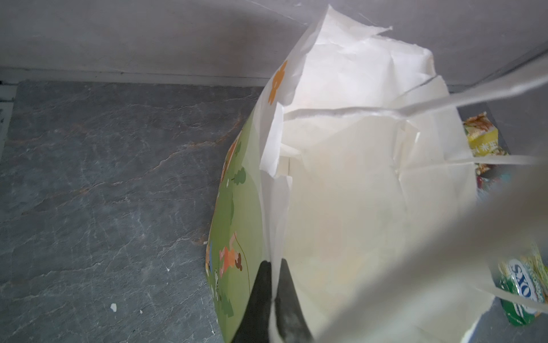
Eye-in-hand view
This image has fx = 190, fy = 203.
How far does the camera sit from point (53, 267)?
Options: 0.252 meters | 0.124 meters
0.252 meters
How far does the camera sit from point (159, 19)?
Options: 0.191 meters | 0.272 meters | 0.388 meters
0.272 meters
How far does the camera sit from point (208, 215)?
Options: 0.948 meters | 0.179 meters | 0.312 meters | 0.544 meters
0.312 meters
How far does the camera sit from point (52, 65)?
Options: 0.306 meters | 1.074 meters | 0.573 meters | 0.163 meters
0.306 meters
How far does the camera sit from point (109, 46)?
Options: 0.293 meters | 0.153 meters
0.293 meters
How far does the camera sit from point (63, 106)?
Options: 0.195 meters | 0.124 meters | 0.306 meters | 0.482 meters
0.306 meters
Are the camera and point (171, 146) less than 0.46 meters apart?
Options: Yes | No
Yes
